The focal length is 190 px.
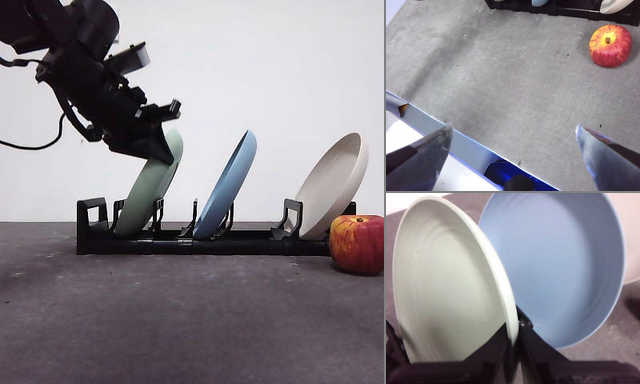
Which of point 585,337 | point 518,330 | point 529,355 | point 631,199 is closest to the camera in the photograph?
point 529,355

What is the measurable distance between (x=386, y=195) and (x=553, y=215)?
0.392 m

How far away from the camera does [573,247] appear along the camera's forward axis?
0.629 ft

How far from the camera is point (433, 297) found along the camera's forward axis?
0.676ft

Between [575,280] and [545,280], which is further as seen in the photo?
[545,280]

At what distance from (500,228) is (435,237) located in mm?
96

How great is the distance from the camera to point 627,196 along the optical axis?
276 millimetres

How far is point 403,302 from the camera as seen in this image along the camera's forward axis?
23.3 centimetres

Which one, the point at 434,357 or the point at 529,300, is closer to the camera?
the point at 434,357

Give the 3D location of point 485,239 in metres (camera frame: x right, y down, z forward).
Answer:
(-0.016, -0.029, 0.111)

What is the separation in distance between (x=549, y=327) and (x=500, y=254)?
11.9cm

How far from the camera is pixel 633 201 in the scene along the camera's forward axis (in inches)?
10.72

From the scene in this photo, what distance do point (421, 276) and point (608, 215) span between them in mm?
195

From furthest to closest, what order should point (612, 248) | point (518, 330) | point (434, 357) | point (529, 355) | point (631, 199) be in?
point (631, 199), point (434, 357), point (612, 248), point (518, 330), point (529, 355)

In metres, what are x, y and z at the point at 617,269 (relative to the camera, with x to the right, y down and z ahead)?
(0.086, -0.016, 0.155)

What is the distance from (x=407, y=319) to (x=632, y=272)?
311mm

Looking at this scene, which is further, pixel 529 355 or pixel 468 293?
pixel 468 293

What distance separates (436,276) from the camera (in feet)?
0.643

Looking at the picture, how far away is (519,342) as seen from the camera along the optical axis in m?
0.110

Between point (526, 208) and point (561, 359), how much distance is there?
0.190 m

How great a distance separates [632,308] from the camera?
311 millimetres

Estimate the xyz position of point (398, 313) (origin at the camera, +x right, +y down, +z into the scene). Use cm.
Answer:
(-14.1, 3.1, 23.7)

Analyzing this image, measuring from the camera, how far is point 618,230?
15.0 cm
